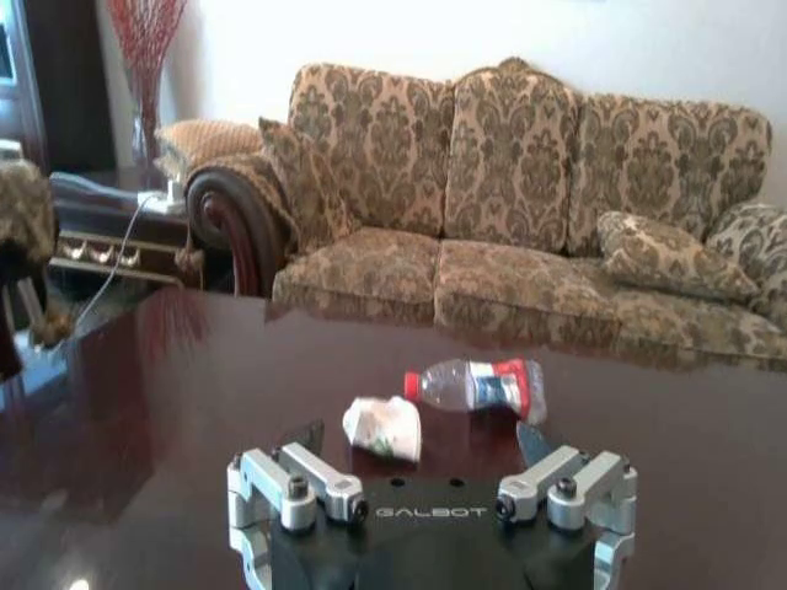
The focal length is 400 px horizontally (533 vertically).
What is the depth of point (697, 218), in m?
1.723
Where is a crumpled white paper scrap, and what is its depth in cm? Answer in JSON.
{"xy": [383, 428], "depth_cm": 53.6}
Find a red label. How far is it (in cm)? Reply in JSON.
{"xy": [522, 382], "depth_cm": 63.3}
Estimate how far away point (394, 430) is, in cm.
53.8
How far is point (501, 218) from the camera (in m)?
1.817
